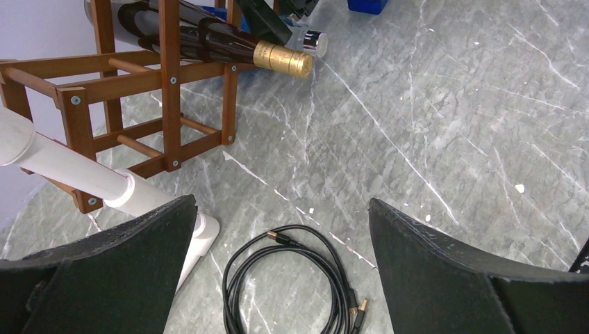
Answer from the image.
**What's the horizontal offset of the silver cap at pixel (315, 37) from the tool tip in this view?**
3.2 centimeters right or so.

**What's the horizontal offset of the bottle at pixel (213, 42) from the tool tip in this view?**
9.3 centimeters left or so.

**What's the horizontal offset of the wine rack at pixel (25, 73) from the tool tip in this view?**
26.1 centimeters left or so.

